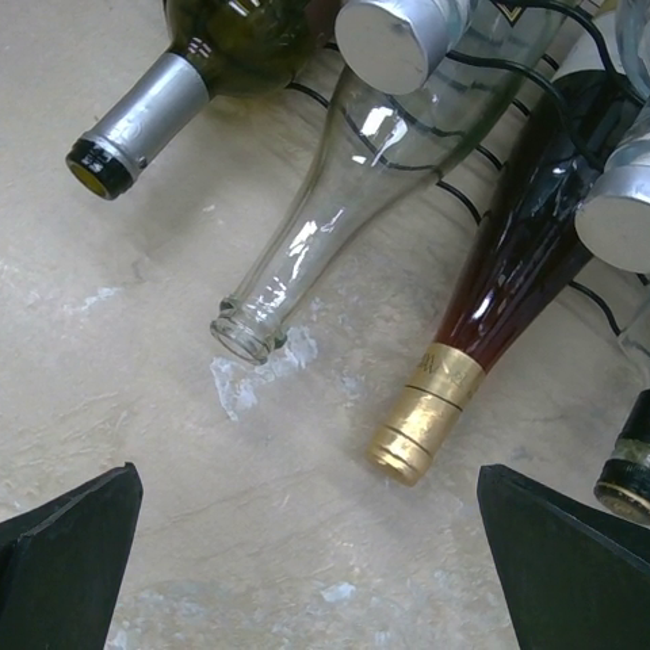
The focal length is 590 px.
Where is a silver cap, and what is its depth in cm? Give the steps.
Pixel: (393, 37)
Endpoints: (339, 47), (451, 47)
Size in the image = 451 - 339 = 112 px
Actual size ≈ 3.5 cm
Depth = focal length × actual size / size in the image = 590 × 3.5 / 112 = 18.4 cm
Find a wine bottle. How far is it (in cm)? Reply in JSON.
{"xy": [528, 257], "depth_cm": 27.6}
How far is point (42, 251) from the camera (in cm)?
29.8
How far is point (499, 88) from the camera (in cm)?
28.4
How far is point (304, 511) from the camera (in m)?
0.29
